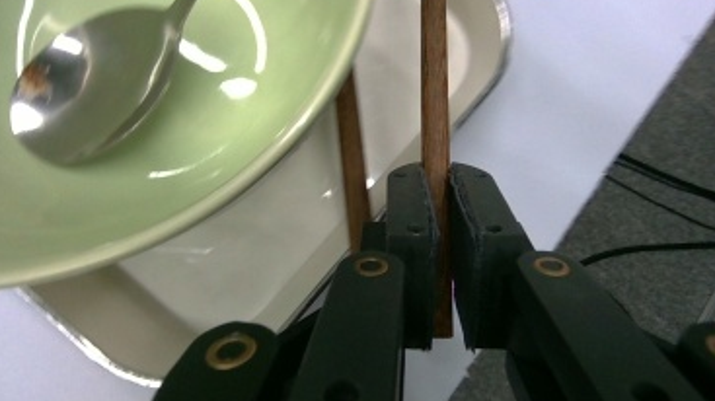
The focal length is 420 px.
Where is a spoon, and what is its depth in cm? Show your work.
Location: (92, 82)
Opposite edges: (108, 12), (161, 92)
Size in the image = sqrt((161 - 108)**2 + (92 - 12)**2) = 96 px
Actual size ~ 2.3 cm
Depth = focal length * actual size / size in the image = 420 * 2.3 / 96 = 10.1 cm
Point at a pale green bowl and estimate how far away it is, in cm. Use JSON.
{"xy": [275, 22], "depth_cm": 12.8}
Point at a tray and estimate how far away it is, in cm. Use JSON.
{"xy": [242, 267], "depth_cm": 12.3}
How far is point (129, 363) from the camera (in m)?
0.103
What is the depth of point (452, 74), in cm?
14.3
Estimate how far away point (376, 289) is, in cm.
6.4
